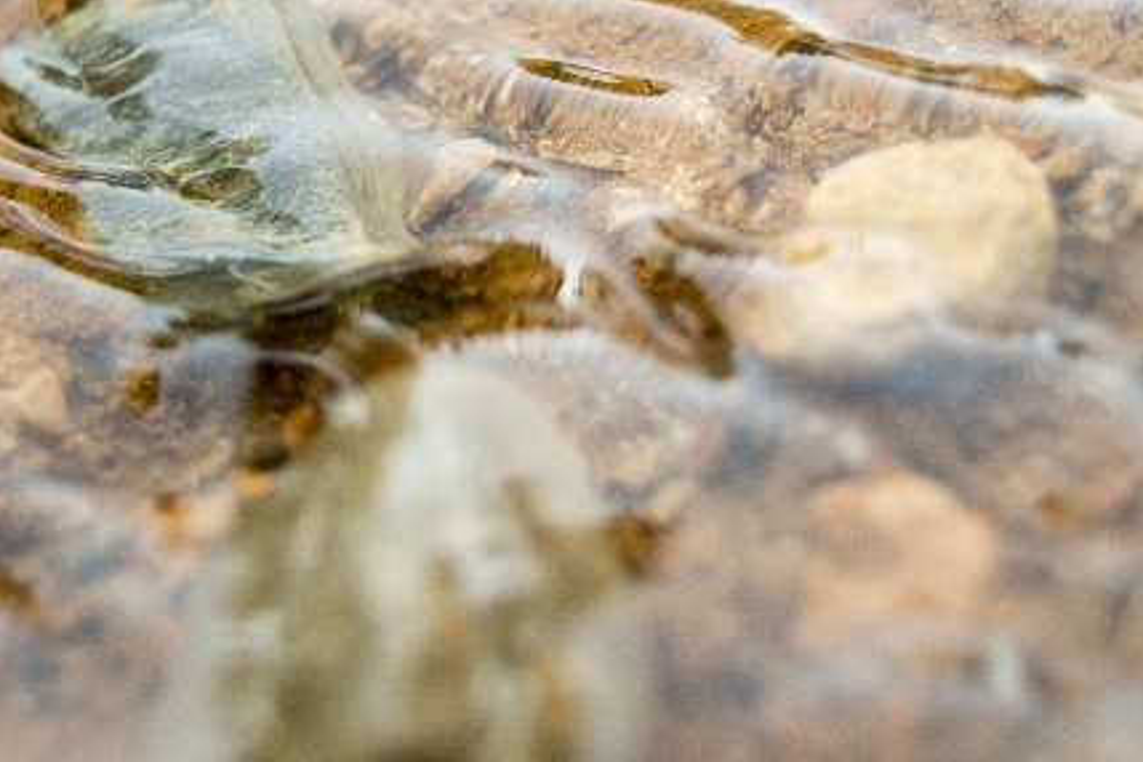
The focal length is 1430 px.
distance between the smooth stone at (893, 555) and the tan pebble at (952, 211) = 0.067 m
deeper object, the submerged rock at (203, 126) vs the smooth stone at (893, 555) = The submerged rock
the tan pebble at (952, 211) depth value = 0.263 m
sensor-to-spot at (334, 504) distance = 0.242 m
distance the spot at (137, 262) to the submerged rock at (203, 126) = 0.037 m
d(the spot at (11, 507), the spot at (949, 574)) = 0.161 m
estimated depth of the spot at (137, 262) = 0.287 m
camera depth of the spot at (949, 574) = 0.230 m
